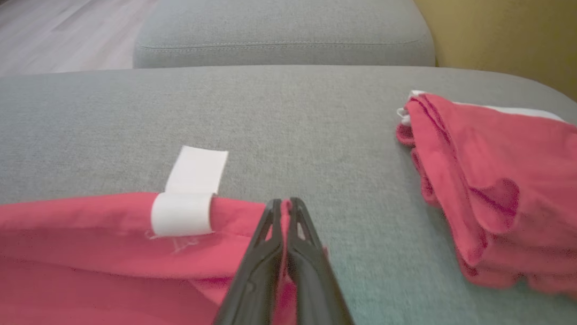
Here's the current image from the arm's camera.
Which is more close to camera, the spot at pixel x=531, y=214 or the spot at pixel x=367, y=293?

spot at pixel x=531, y=214

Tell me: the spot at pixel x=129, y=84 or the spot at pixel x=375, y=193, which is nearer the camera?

spot at pixel x=375, y=193

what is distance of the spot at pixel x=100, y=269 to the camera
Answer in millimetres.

136

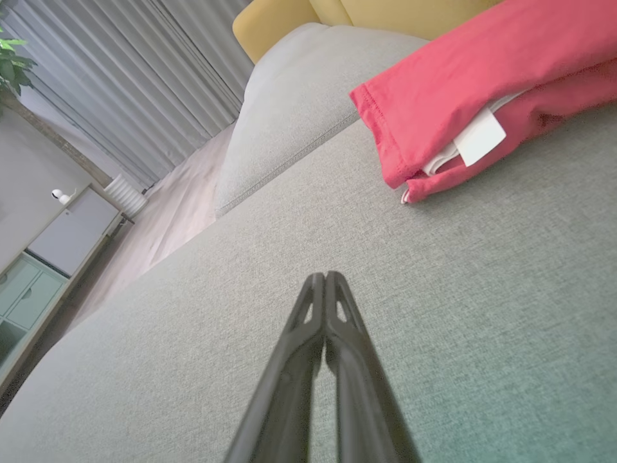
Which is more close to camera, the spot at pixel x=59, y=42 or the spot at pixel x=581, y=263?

spot at pixel x=581, y=263

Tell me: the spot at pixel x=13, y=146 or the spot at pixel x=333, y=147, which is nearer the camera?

spot at pixel x=333, y=147

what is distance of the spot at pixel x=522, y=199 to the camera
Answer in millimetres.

172

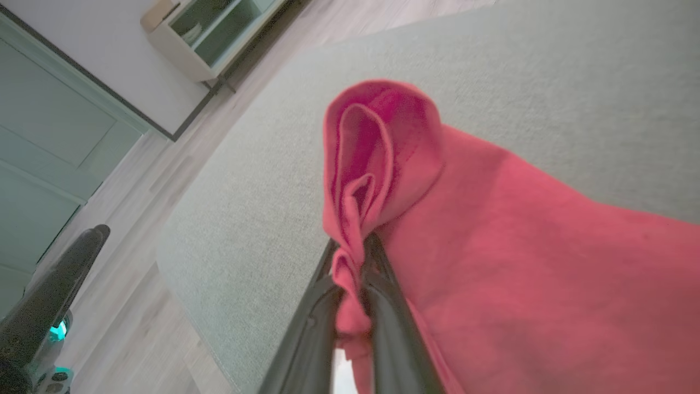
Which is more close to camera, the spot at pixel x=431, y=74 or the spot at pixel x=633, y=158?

spot at pixel x=633, y=158

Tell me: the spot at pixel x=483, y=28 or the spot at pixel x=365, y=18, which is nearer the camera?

spot at pixel x=483, y=28

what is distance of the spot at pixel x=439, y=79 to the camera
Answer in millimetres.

271

